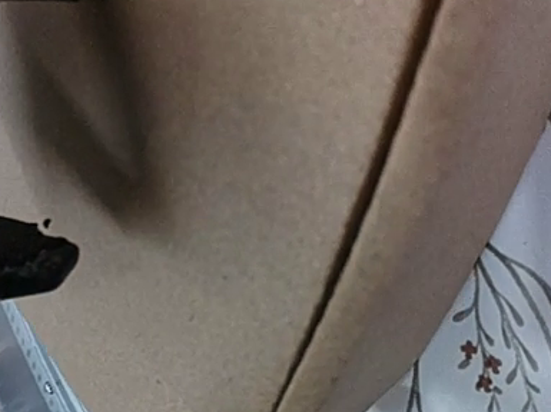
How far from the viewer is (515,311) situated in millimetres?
87

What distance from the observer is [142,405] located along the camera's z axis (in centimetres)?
9.5

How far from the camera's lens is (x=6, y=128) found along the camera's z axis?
0.112 m

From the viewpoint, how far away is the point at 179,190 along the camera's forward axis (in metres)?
0.068

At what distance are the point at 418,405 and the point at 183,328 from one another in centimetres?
6.5

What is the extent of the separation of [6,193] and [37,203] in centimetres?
2.5

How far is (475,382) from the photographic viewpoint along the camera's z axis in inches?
3.78

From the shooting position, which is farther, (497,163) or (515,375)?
(515,375)

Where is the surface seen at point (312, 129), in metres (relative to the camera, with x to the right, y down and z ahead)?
(0.004, -0.008, 0.049)

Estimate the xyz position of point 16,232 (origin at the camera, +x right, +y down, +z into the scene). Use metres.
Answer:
(-0.044, 0.004, 0.075)

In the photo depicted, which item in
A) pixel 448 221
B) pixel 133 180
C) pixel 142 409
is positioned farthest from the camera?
pixel 142 409

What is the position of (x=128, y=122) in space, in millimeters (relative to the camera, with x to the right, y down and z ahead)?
(-22, -13, 72)

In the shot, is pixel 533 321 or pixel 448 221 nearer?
pixel 448 221

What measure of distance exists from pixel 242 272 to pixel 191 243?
0.035 feet

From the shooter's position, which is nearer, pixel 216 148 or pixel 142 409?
pixel 216 148

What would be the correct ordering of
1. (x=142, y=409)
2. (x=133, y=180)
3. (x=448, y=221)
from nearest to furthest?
(x=448, y=221)
(x=133, y=180)
(x=142, y=409)

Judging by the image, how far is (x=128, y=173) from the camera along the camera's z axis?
7.6 centimetres

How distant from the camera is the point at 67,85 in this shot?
8.3 cm

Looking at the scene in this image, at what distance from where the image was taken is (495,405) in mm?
93

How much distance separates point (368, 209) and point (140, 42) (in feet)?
0.134

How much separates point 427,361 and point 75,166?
8.6cm

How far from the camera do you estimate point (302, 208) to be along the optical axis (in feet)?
0.174
